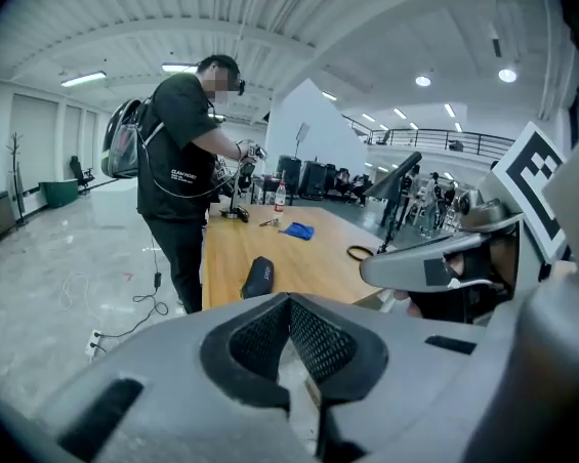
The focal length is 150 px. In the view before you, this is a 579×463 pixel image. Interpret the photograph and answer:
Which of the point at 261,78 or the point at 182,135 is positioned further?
the point at 261,78

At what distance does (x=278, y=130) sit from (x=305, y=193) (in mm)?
1716

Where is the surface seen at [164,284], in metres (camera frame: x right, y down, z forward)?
(-1.125, 0.500, 1.151)

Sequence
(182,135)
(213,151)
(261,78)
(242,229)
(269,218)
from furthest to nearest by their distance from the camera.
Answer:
(261,78) > (269,218) > (242,229) > (213,151) > (182,135)

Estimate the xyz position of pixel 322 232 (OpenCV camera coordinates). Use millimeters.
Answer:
(193, 4, 902)

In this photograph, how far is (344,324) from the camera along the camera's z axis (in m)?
0.07

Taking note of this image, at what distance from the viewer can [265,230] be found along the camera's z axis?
0.78 meters

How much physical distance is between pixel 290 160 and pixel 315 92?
2.14 metres

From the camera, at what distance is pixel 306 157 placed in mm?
3844

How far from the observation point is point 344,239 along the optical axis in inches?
33.71

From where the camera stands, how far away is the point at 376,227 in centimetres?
307.3

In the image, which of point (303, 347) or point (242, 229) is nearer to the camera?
point (303, 347)

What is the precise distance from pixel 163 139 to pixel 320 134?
168.98 inches

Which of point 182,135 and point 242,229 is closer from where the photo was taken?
point 182,135

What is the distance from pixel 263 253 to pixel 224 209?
47.2 centimetres

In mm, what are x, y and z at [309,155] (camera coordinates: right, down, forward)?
(562, -2060, 3867)

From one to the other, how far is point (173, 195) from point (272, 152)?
3.21 metres

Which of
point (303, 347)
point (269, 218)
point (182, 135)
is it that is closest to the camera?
point (303, 347)

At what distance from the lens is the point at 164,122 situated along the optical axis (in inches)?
15.17

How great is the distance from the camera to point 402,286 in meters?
0.11

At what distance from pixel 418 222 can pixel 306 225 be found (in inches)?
169.57

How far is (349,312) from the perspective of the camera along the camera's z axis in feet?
0.27

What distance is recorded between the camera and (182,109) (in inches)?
14.81
